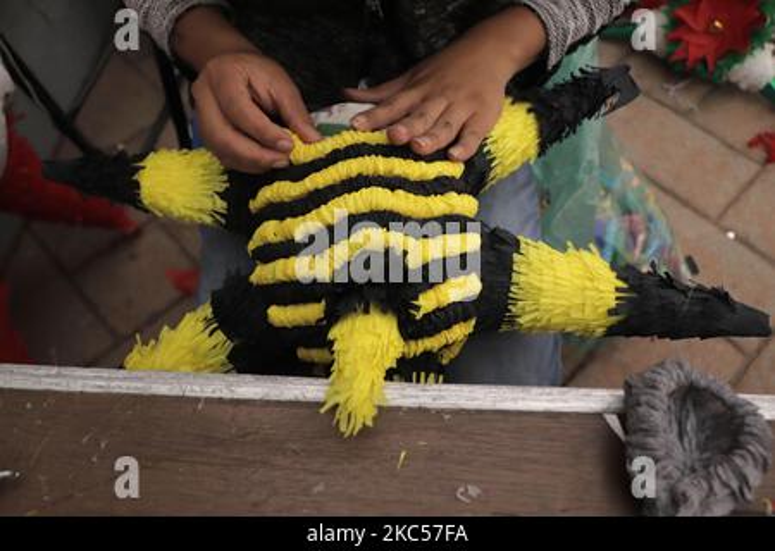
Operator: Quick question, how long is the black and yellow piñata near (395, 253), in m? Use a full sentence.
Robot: In the real world, the longest dimension of the black and yellow piñata near (395, 253) is about 0.660 m.
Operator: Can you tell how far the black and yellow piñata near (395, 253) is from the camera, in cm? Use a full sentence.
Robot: The camera sees the black and yellow piñata near (395, 253) at a depth of 97.3 cm.
